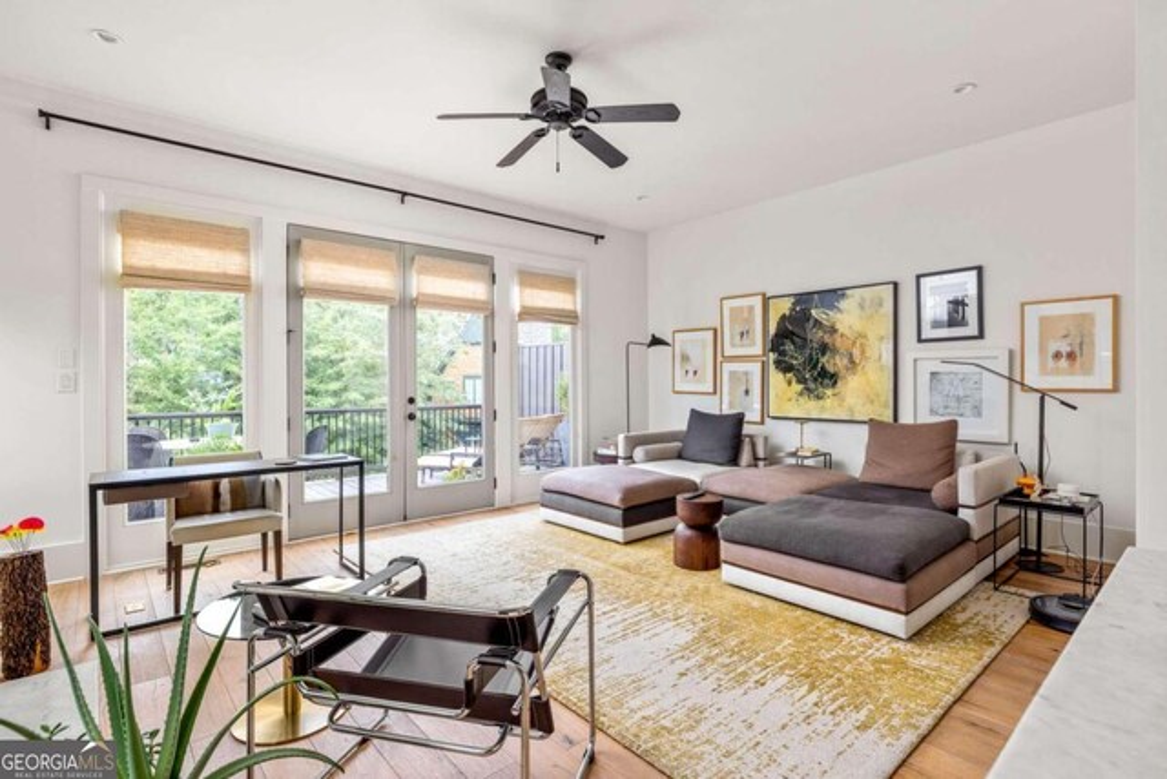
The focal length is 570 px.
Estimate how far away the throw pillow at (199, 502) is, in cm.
325.0
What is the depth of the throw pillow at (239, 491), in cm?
341.4
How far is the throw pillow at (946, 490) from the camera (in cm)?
325.8
